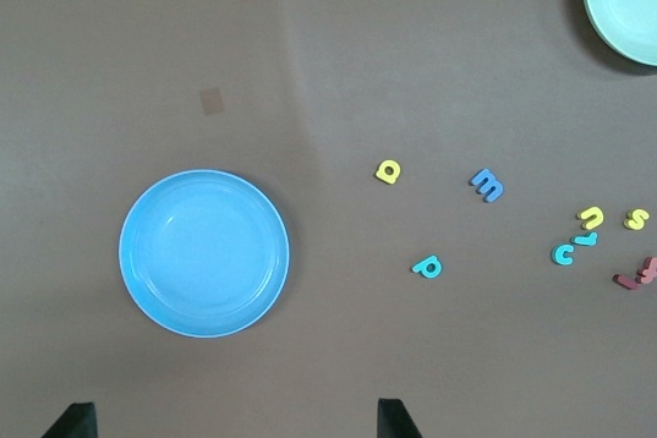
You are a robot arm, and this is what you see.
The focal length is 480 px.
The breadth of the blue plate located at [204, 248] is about 19.6 centimetres.
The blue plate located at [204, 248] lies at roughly 56.8 centimetres from the camera.
